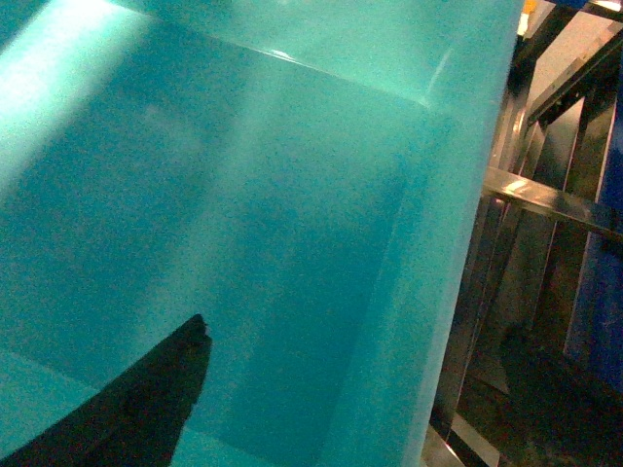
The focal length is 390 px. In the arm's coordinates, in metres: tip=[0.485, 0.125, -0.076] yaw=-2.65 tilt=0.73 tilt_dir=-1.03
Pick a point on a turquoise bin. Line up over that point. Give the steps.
Turquoise bin: pixel (263, 167)
Going straight down, the gripper lands at: (346, 324)
Error right in the image: about -0.044 m
Error up in the image: about 0.080 m
Image right, in the arm's axes = (cos(yaw), sin(yaw)) = (cos(-2.65), sin(-2.65)) = (-0.882, -0.472)
Image up, in the arm's axes = (-sin(yaw), cos(yaw)) = (0.472, -0.882)
Move = error right * image right + error up * image up = -0.044 * (-0.882, -0.472) + 0.080 * (0.472, -0.882) = (0.077, -0.050) m
New position = tip + move = (0.485, 0.125) + (0.077, -0.050) = (0.562, 0.075) m
Distance to move = sqrt(0.077^2 + (-0.050)^2) = 0.092 m
Lined up already (within 0.02 m)? 0.092 >= 0.02, so no
